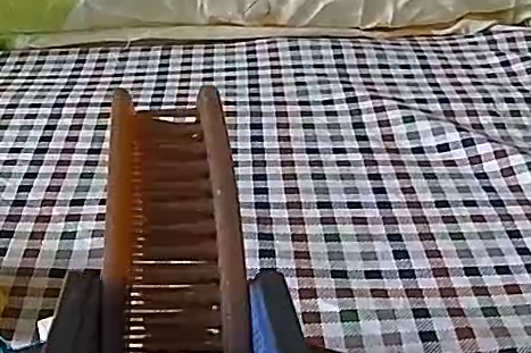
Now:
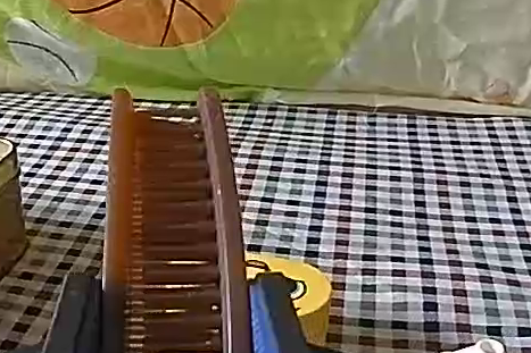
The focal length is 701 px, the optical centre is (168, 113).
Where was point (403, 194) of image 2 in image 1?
hidden
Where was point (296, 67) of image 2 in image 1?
[38, 10]
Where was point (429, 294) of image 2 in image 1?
hidden
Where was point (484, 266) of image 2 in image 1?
hidden
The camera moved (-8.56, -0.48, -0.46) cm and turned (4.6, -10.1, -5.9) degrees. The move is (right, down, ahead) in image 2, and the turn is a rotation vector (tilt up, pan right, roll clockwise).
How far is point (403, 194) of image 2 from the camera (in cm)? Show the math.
Match in image 1: hidden, so can't triangulate
Depth ≈ 37.4 cm
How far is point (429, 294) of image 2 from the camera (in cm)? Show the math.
Match in image 1: hidden, so can't triangulate
Depth ≈ 28.5 cm
